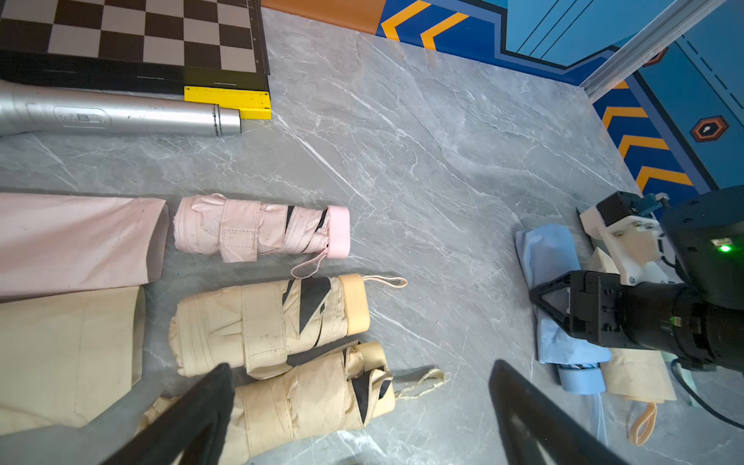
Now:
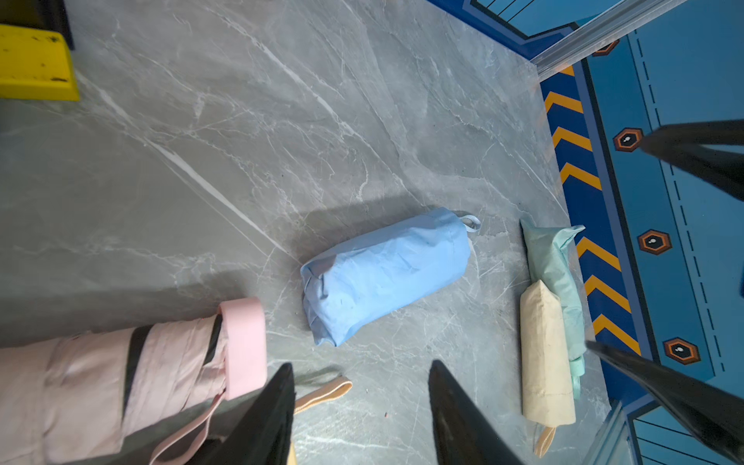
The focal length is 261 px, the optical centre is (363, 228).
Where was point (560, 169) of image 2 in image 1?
[635, 171]
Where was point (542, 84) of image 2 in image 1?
[596, 102]
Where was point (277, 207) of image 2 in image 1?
[357, 171]
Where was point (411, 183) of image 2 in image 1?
[453, 168]
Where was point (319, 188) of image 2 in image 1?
[383, 164]
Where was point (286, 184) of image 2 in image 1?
[363, 160]
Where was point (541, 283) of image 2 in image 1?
[599, 250]
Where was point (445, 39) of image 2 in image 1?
[479, 78]
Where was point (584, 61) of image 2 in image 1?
[636, 73]
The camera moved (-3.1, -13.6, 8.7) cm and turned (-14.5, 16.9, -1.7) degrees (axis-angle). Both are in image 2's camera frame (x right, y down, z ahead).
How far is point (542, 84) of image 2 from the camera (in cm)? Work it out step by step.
Same point in image 1: (596, 102)
Lens distortion: small, but non-square pixels can throw off triangulation
Depth by eye ≈ 63.4 cm
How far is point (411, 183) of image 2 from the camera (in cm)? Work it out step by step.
Same point in image 1: (453, 168)
Lens distortion: small
Corrected for the turn = (453, 168) rotated by (14.5, -16.9, 1.7) degrees = (379, 100)
Parallax in y = 100 - 183 = -83 px
Pixels from centre = 100 - 228 = -128 px
Depth = (focal length * move down - pixels from centre * move ahead) / parallax = (261 * (-13.6) - (-128) * 8.7) / (-83) = (-3549.6 - (-1113.6)) / (-83) = -2436 / (-83) = 29.3 cm
